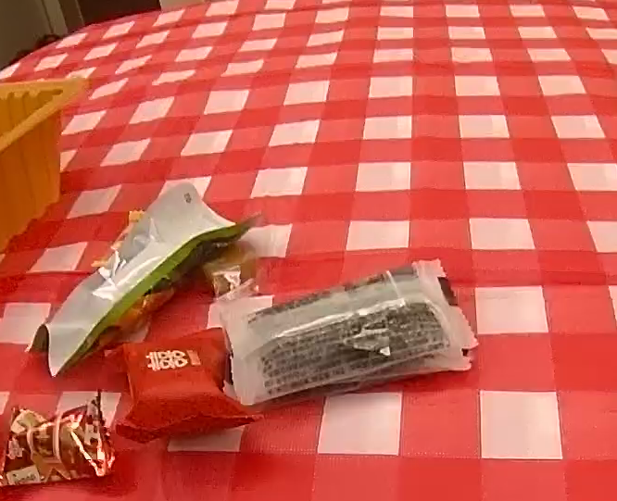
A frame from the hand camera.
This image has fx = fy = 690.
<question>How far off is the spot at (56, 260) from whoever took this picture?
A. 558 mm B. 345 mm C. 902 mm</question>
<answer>B.</answer>
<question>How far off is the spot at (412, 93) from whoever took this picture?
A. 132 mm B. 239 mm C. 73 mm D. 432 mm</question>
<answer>D.</answer>
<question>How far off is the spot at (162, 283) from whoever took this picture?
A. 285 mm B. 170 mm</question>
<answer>A.</answer>
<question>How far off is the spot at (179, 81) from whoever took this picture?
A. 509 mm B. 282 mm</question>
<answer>A.</answer>
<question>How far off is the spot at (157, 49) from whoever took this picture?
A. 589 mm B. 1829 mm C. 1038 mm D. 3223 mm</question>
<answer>A.</answer>
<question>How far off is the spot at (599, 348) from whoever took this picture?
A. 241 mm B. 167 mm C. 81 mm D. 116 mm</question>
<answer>A.</answer>
